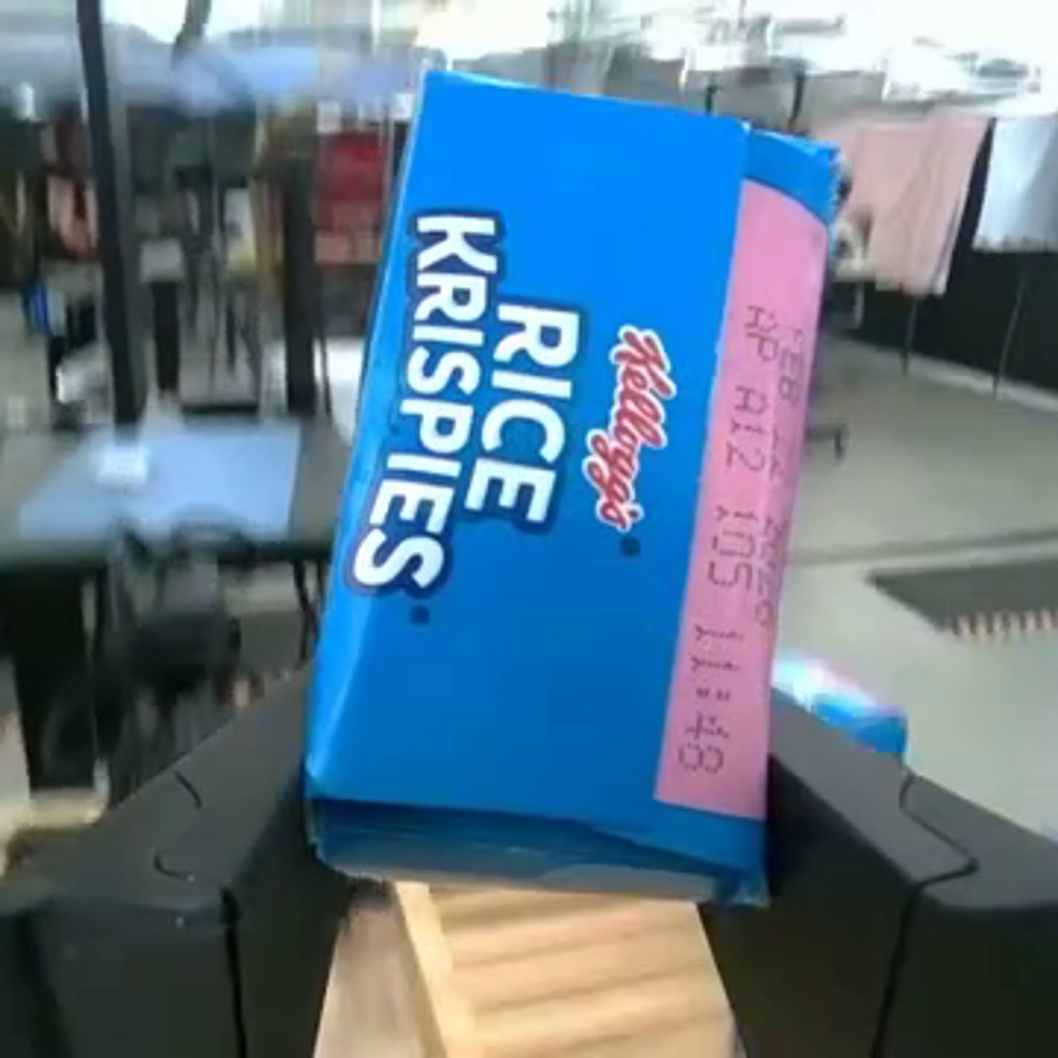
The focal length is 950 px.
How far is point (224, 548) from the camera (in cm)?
99.7
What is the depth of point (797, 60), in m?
4.683
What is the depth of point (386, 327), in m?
0.082
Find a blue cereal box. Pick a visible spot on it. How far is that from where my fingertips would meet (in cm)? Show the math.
Where the fingertips would meet: at (503, 696), depth: about 10.9 cm
Blue cereal box: at (539, 721), depth: about 7.4 cm
Forward = object depth - fingertip depth = 7.4 - 10.9 = -3.5 cm
Right of the fingertips: about -0.1 cm
Down from the fingertips: about -0.4 cm
Total distance = sqrt(forward^2 + right^2 + down^2) = sqrt((-3.5)^2 + (-0.1)^2 + (-0.4)^2) = 3.5 cm
